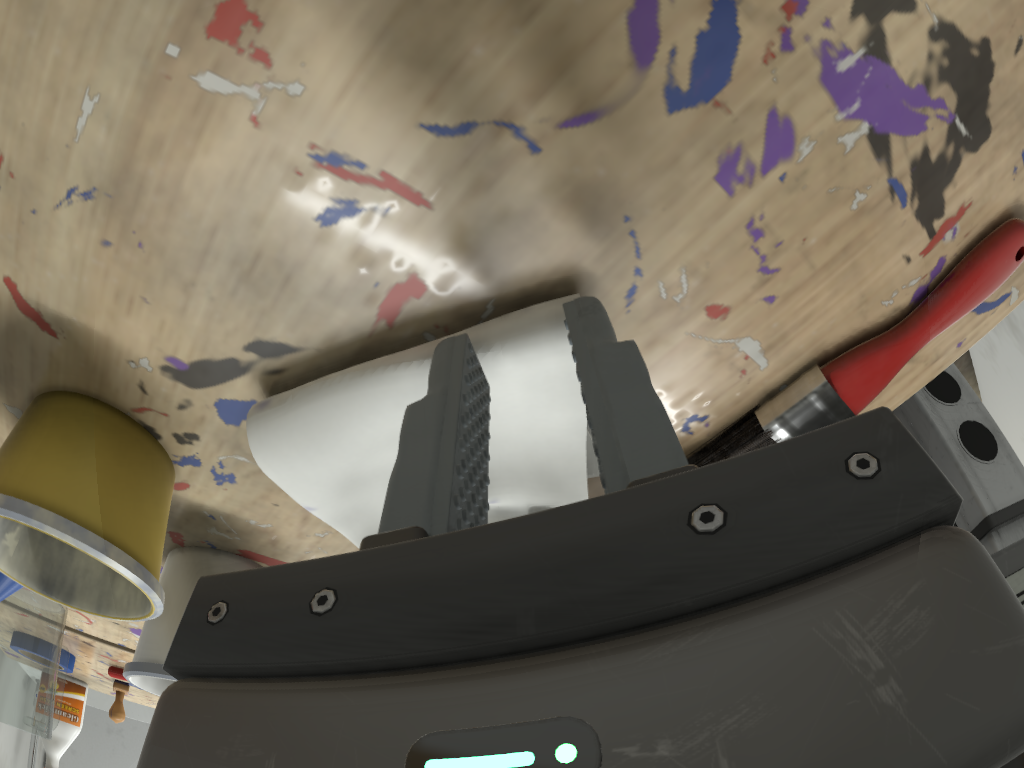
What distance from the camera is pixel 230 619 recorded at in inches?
2.61

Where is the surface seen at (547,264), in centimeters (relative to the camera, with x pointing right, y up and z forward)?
(1.1, 3.9, 16.9)

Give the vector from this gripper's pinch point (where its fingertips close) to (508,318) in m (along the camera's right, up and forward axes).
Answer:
(-0.005, 0.011, 0.020)

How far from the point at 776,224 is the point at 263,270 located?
0.173m

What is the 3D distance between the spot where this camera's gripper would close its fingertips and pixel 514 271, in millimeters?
31

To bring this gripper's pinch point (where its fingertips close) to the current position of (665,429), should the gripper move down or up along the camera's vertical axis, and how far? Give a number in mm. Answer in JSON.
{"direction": "down", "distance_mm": 19}

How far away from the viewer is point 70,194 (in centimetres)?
12.3

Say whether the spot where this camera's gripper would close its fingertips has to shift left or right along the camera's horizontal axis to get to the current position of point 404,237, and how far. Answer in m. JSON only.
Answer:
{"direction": "left", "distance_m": 0.036}

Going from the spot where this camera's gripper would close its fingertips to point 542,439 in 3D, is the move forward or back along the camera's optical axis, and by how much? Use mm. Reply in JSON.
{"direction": "forward", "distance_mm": 63}

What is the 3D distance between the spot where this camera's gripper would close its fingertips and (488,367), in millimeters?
24

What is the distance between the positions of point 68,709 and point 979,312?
1354 mm

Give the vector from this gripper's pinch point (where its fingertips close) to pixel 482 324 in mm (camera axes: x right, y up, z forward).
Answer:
(-13, 9, 24)

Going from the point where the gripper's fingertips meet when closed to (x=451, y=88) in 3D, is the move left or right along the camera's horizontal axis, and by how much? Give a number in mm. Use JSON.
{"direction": "left", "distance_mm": 19}

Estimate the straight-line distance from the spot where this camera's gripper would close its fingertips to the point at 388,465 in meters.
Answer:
0.100

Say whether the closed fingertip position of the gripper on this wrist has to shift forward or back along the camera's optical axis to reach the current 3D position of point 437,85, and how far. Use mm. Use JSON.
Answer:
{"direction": "back", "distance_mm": 29}

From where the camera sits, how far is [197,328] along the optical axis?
17.0 centimetres

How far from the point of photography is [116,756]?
1.273 metres

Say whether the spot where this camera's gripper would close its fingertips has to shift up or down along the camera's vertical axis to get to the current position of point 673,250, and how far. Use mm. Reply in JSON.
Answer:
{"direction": "up", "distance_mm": 34}

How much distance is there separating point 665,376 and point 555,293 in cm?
6.6

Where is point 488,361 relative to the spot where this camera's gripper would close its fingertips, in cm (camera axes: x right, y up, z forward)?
(-1.1, -0.4, 1.8)
